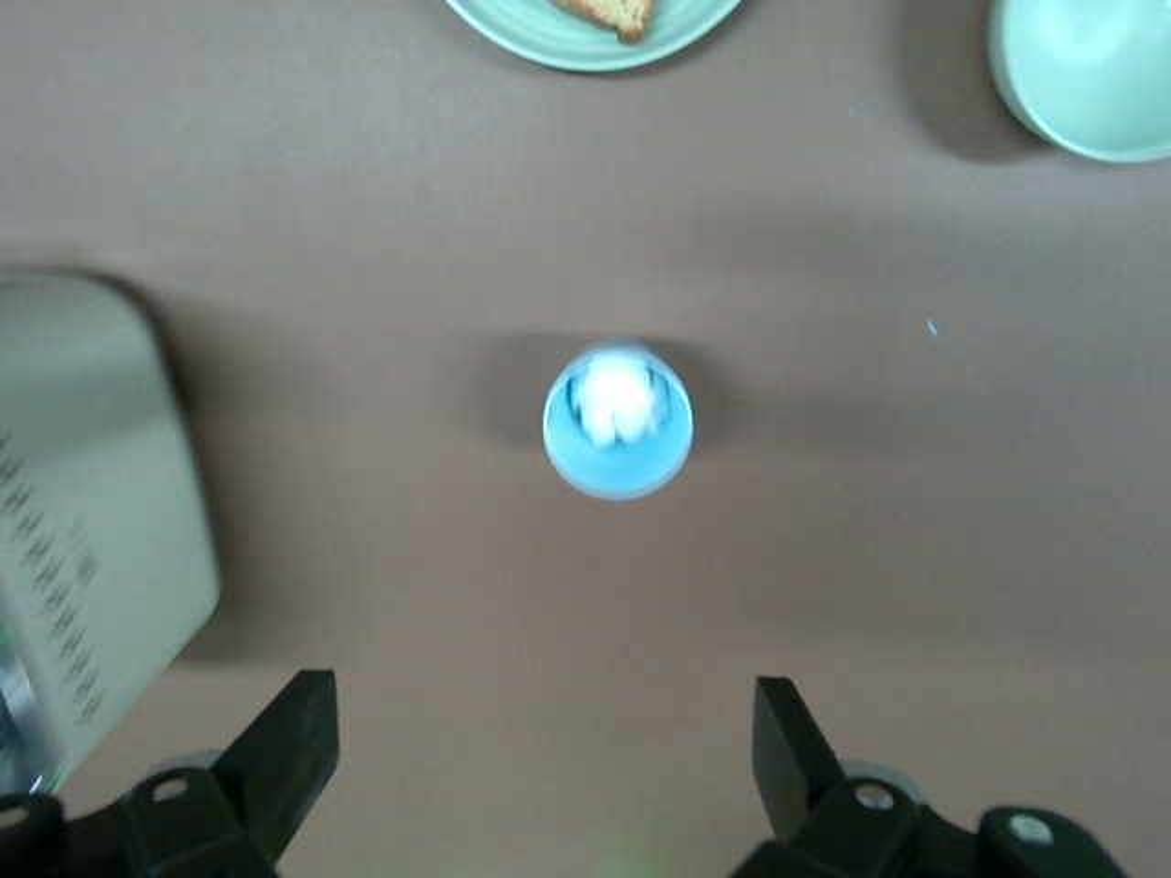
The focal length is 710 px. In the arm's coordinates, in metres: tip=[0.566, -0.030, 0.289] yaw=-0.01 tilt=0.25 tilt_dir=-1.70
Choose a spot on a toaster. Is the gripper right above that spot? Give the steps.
Toaster: at (92, 531)
Spot straight below the gripper: (585, 406)
Gap right in the picture ≈ -0.254 m
Gap up in the picture ≈ -0.043 m
Picture right, in the arm's axes = (cos(yaw), sin(yaw)) = (cos(-0.01), sin(-0.01)) = (1.000, -0.010)
Picture up, in the arm's axes = (-sin(yaw), cos(yaw)) = (0.010, 1.000)
Move = gap right × picture right + gap up × picture up = -0.254 × (1.000, -0.010) + (-0.043) × (0.010, 1.000) = (-0.254, -0.040) m
Goal = tip + move = (0.566, -0.030) + (-0.254, -0.040) = (0.312, -0.070) m
Length of the move = √((-0.254)² + (-0.040)²) = 0.257 m
Lined up (within 0.02 m)? 0.257 ≥ 0.02, so no
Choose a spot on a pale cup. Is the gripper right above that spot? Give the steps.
Pale cup: at (621, 421)
Spot straight below the gripper: (585, 406)
Gap right in the picture ≈ 0.021 m
Gap up in the picture ≈ -0.009 m
Picture right, in the arm's axes = (cos(yaw), sin(yaw)) = (cos(-0.01), sin(-0.01)) = (1.000, -0.010)
Picture up, in the arm's axes = (-sin(yaw), cos(yaw)) = (0.010, 1.000)
Move = gap right × picture right + gap up × picture up = 0.021 × (1.000, -0.010) + (-0.009) × (0.010, 1.000) = (0.021, -0.009) m
Goal = tip + move = (0.566, -0.030) + (0.021, -0.009) = (0.587, -0.039) m
Length of the move = √(0.021² + (-0.009)²) = 0.023 m
Lined up (within 0.02 m)? 0.023 ≥ 0.02, so no
